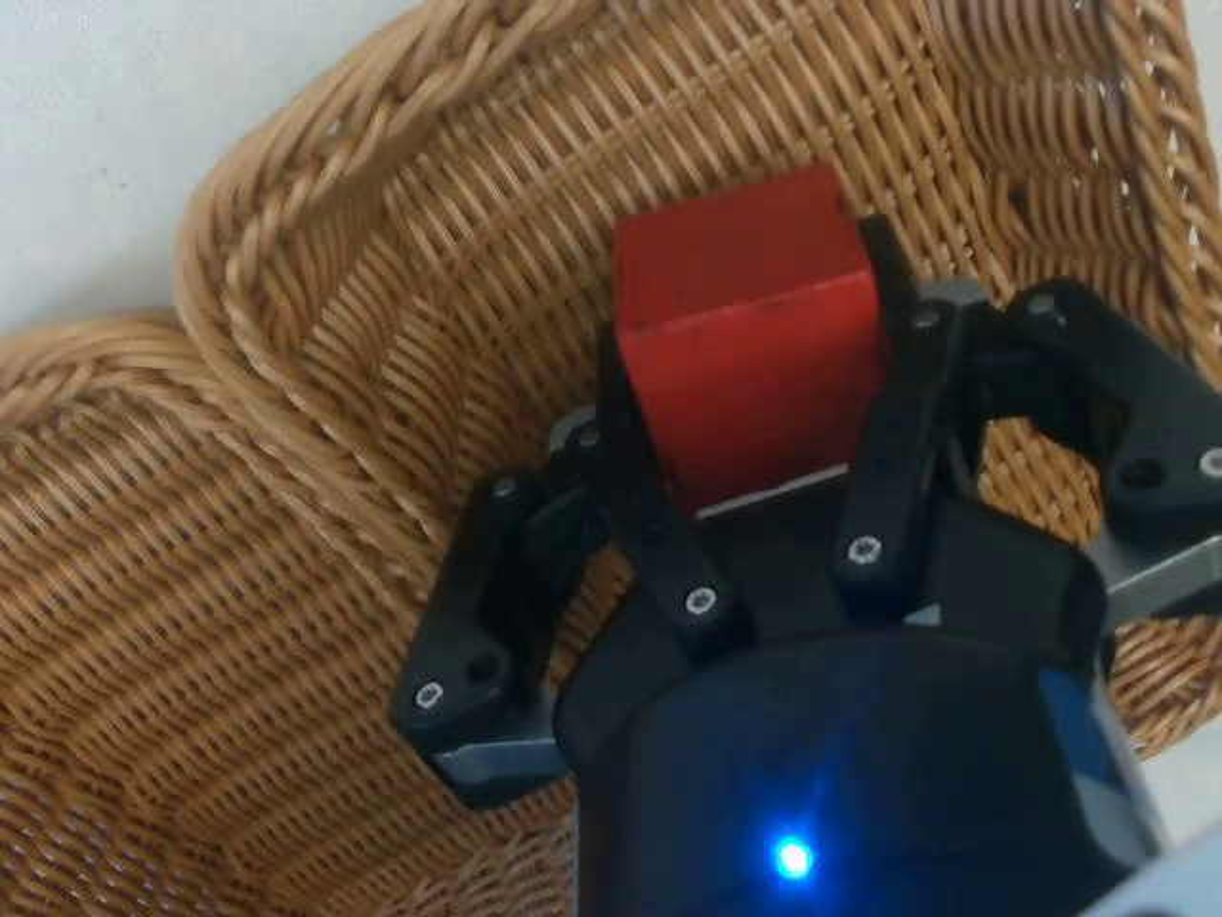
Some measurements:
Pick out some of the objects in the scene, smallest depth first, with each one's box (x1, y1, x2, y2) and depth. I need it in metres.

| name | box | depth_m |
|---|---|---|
| brown wicker basket | [13, 0, 1222, 915] | 0.274 |
| brown wicker basket | [0, 315, 496, 915] | 0.357 |

